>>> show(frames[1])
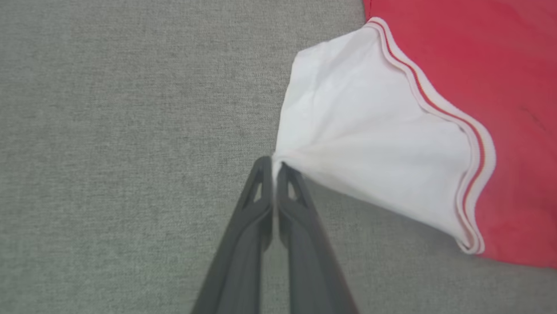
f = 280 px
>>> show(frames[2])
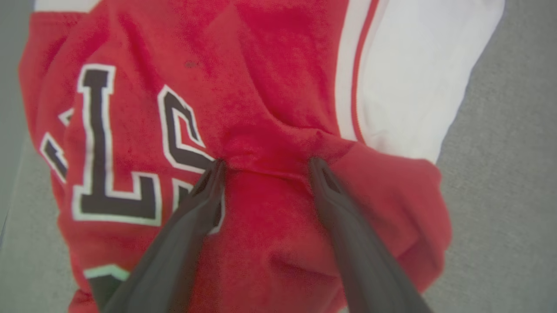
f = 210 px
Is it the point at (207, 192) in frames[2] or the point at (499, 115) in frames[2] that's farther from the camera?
The point at (499, 115) in frames[2].
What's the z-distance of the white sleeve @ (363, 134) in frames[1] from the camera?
About 14.5 centimeters.
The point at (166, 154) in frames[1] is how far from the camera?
About 15.7 centimeters.
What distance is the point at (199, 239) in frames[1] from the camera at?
About 14.6 centimeters.
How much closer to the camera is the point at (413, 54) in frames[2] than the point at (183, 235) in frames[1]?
3.4 centimeters.
